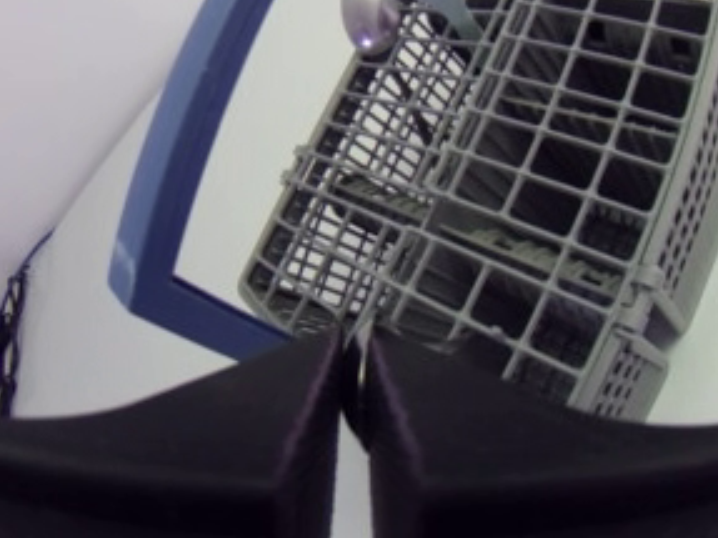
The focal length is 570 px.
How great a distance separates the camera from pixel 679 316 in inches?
7.59

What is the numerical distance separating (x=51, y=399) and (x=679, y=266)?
2.151 feet

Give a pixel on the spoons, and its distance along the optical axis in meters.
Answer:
(379, 6), 0.209 meters

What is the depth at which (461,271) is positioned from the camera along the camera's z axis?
0.17m

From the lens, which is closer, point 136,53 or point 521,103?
point 521,103

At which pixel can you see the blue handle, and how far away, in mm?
(223, 68), 109 mm

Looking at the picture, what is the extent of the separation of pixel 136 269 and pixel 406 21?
6.12 inches

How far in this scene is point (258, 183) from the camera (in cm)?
44.6

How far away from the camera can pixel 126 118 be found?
2.140 feet

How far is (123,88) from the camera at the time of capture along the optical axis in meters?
0.62

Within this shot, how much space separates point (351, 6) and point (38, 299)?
681 mm

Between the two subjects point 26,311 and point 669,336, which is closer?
point 669,336

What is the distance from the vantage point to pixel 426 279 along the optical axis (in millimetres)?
173

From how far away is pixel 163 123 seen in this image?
11.3 cm

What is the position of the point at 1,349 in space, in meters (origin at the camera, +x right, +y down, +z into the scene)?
(-0.539, 0.139, 0.737)

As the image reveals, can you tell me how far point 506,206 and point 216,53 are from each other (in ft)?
0.31

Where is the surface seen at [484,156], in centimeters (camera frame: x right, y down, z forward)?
(4.0, -3.5, 17.5)

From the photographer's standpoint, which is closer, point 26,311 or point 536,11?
point 536,11

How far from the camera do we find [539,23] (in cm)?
17.0
